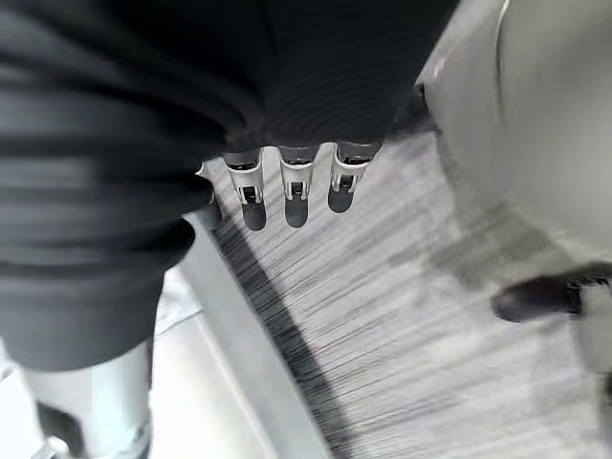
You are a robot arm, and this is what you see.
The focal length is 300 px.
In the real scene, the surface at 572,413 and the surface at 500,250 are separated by 31.8 centimetres, point to point.
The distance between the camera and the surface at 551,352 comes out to 53.3 centimetres.
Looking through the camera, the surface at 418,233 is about 60.1 centimetres away.
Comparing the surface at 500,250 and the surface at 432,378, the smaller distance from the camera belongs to the surface at 500,250.
